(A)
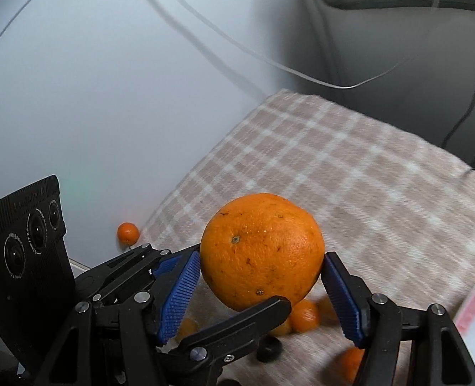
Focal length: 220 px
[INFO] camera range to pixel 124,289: 4.7 in
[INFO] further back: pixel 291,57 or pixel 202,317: pixel 291,57
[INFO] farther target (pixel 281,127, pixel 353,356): pixel 281,127
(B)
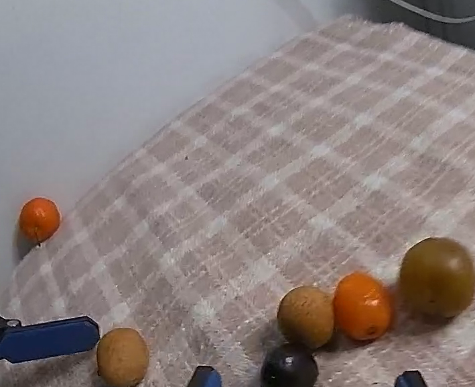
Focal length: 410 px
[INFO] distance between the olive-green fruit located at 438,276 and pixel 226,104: 10.0 in
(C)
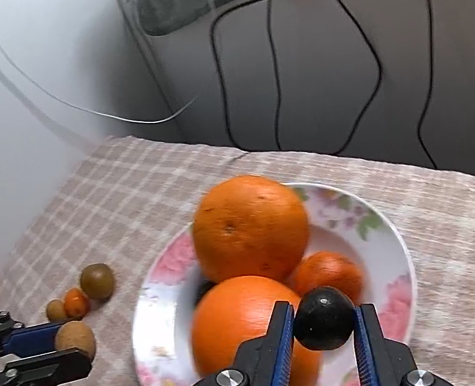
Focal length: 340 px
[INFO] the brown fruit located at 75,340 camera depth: 6.7 in
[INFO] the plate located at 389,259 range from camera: 6.9 in
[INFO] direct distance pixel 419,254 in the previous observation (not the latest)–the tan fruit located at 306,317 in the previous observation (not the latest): 2.0 in
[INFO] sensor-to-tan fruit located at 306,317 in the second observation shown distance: 6.1 in
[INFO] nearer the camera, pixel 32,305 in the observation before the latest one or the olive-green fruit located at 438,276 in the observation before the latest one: the olive-green fruit located at 438,276 in the observation before the latest one
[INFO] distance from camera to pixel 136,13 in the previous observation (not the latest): 12.8 in
